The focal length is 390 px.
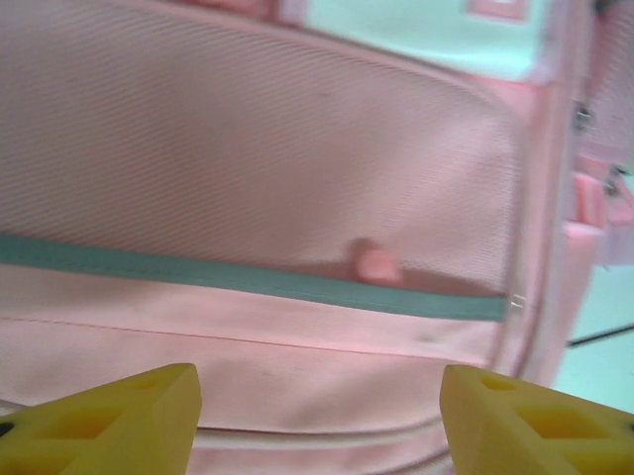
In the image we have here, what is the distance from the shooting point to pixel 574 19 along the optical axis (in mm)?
171

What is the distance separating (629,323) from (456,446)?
23.5cm

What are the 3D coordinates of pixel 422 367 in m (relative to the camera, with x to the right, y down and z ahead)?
(0.044, 0.053, 0.160)

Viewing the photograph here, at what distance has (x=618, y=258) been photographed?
24.8 cm

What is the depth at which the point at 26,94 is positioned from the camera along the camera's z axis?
128mm

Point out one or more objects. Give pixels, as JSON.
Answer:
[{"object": "mesh pocket", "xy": [258, 168]}]

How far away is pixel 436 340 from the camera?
0.517 ft

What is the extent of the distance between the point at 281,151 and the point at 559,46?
5.19 inches

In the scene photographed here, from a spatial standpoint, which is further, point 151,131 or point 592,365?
point 592,365

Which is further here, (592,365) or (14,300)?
(592,365)

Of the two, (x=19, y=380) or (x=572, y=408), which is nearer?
(x=572, y=408)

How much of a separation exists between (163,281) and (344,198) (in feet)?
0.233

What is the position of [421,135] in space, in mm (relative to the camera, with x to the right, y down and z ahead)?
(42, -41, 154)

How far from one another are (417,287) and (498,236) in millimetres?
39

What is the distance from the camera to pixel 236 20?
14.2cm

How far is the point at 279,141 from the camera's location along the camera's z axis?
0.476ft

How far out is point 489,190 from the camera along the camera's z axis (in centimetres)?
15.6

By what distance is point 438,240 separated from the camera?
0.153m
